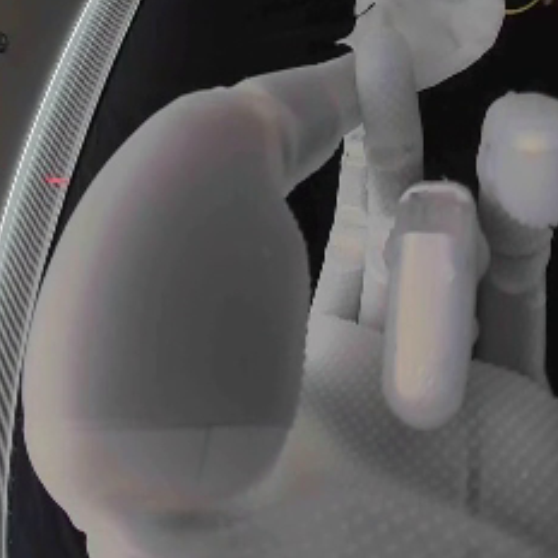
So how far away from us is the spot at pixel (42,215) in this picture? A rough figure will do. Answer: About 1.21 m.
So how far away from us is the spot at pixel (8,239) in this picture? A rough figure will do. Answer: About 1.12 m.
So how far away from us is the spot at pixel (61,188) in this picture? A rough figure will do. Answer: About 1.24 m.
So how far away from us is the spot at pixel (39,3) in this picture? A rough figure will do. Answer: About 0.87 m.
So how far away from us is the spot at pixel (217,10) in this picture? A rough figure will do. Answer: About 0.92 m.
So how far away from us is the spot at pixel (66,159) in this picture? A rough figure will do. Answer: About 1.22 m.
